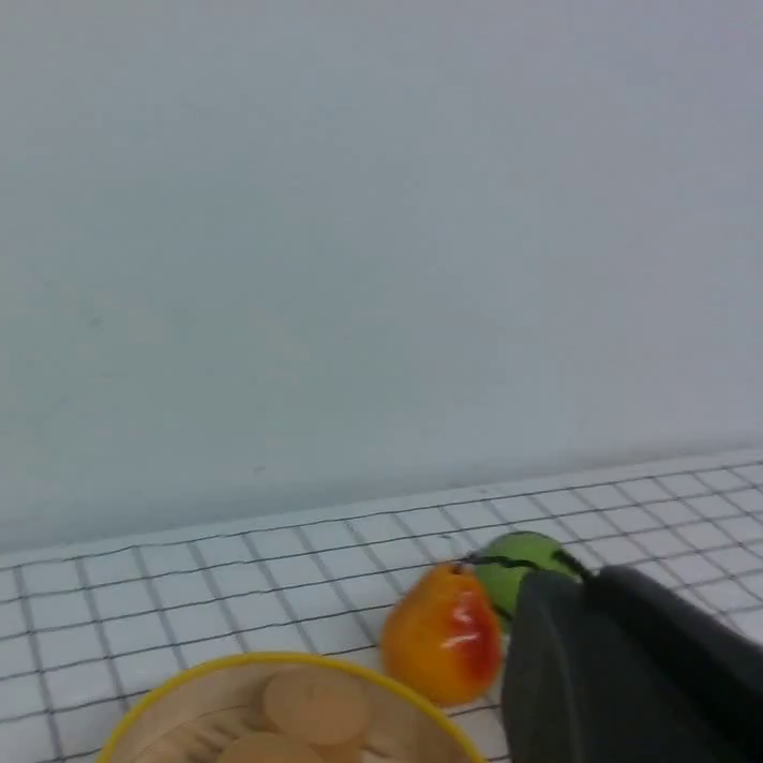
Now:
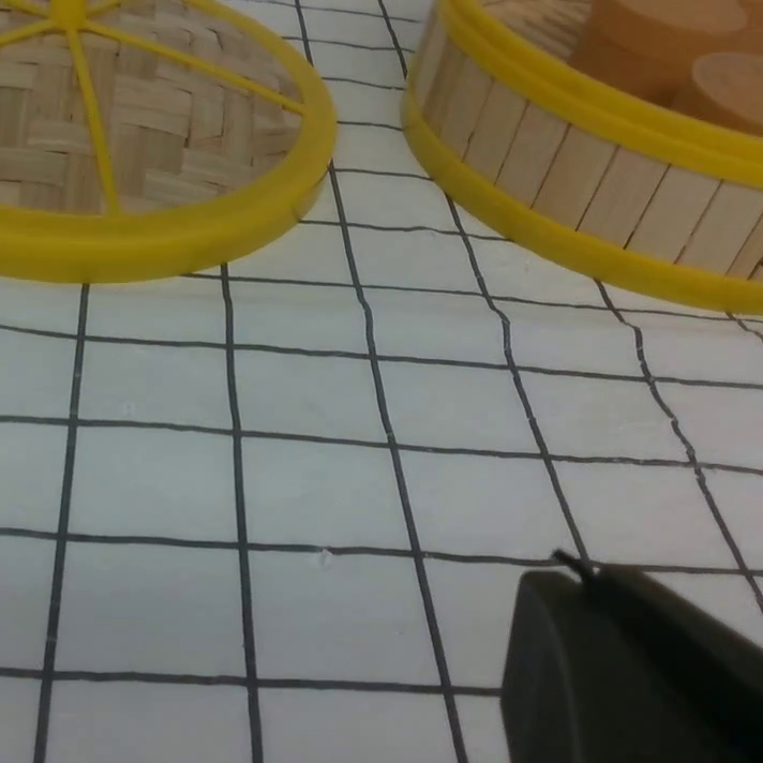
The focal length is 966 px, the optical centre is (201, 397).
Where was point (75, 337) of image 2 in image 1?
out of view
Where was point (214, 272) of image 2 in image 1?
out of view
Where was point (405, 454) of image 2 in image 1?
out of view
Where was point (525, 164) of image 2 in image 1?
out of view
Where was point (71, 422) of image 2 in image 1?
out of view
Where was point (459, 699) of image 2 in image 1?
out of view
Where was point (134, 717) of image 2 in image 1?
out of view
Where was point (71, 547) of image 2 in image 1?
out of view
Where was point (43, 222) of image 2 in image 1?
out of view
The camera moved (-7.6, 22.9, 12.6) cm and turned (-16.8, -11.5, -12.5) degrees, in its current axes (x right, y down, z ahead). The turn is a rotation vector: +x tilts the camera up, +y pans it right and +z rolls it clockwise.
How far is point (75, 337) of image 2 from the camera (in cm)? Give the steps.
Same point in image 1: out of view, so can't triangulate
Depth by eye ~ 31.9 cm
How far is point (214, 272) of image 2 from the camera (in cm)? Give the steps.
Same point in image 1: out of view, so can't triangulate
Depth by eye ~ 35.5 cm
